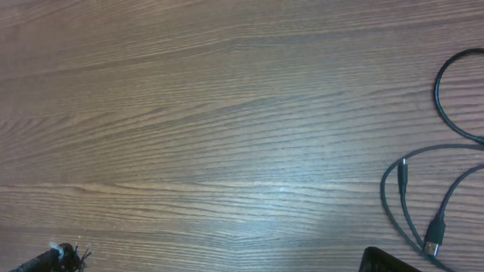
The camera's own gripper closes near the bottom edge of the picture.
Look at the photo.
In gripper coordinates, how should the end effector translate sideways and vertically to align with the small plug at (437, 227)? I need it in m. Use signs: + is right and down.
[+0.242, +0.136]
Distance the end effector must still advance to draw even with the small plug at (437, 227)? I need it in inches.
7.4
